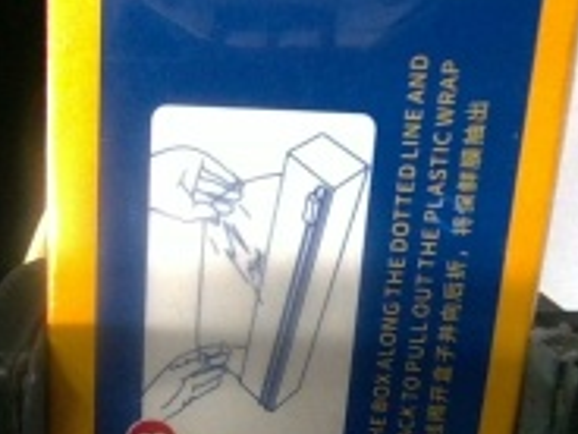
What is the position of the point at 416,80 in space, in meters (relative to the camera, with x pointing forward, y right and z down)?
(0.077, 0.013, -0.014)

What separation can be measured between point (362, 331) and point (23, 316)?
4.0 centimetres

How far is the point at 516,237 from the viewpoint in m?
0.080

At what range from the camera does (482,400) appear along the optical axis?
82mm

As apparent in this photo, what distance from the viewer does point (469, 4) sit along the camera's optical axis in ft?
0.250

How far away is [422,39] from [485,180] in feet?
0.055

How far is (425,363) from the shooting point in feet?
0.266

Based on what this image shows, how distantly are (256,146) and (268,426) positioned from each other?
1.29 inches

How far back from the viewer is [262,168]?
7.6cm

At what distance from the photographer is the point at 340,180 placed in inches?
3.05

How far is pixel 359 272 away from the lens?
7.9cm

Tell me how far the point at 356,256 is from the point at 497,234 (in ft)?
0.051

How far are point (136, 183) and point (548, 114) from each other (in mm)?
45

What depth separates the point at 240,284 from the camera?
0.078m

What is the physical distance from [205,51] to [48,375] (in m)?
0.041

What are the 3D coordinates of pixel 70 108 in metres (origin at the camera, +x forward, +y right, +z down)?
(0.073, -0.024, -0.012)

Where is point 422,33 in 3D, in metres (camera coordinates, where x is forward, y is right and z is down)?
(0.076, 0.013, -0.019)

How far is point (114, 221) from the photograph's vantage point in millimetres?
75
